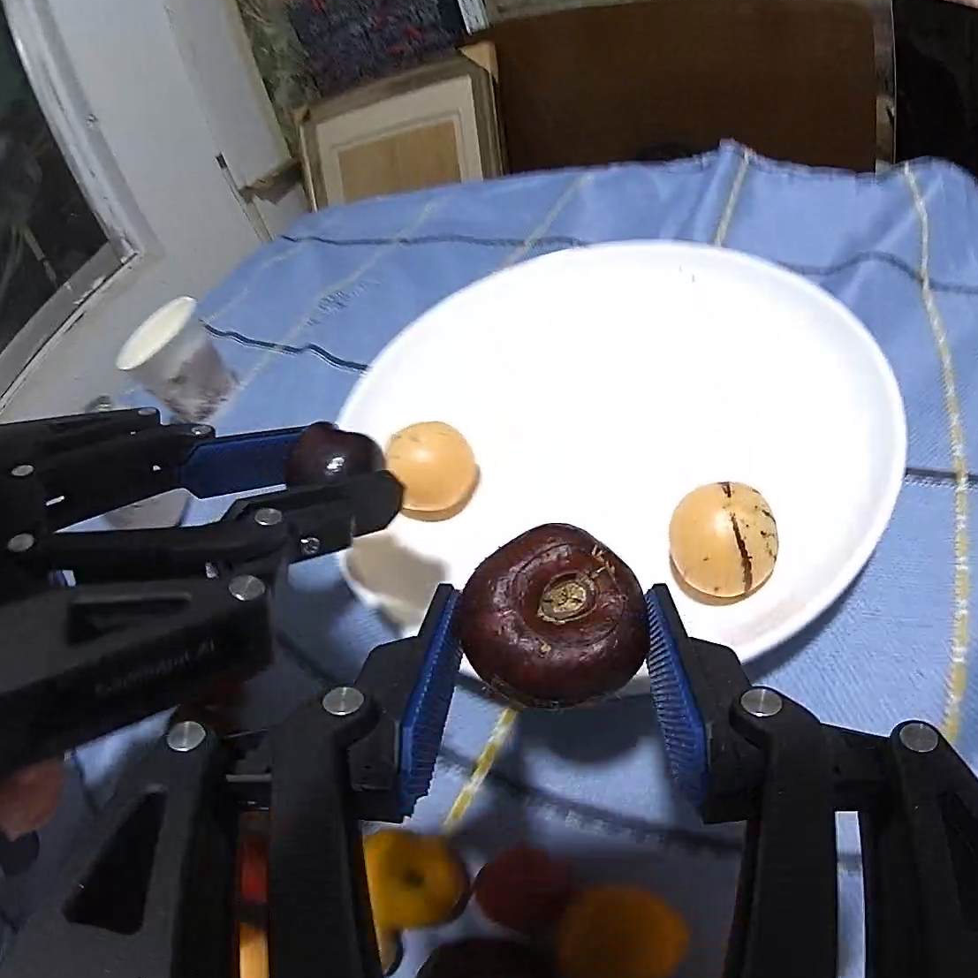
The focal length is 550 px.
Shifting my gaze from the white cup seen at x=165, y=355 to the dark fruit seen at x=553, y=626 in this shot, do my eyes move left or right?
right

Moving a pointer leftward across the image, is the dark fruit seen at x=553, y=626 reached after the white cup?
no

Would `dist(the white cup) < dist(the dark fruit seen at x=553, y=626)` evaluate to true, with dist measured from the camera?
no

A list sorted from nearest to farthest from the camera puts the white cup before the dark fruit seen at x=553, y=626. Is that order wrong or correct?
wrong

